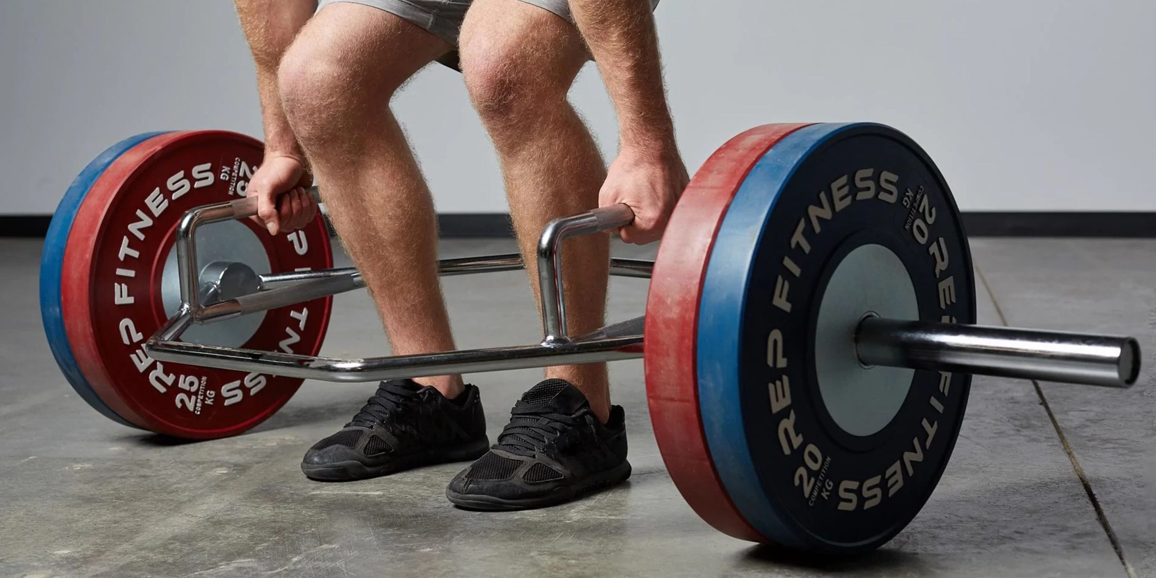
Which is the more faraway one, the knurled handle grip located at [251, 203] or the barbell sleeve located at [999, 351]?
The knurled handle grip is further away.
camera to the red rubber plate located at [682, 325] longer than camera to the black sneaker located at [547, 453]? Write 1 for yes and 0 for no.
0
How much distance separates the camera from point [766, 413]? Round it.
Around 1.7 m.
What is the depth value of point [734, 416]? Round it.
Roughly 1.7 m.
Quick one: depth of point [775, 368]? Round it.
1.8 m from the camera.
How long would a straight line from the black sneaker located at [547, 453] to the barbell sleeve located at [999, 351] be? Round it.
My estimate is 0.6 m.
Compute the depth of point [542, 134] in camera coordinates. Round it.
Approximately 2.1 m.
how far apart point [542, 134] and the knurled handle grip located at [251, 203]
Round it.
Estimated: 0.5 m.
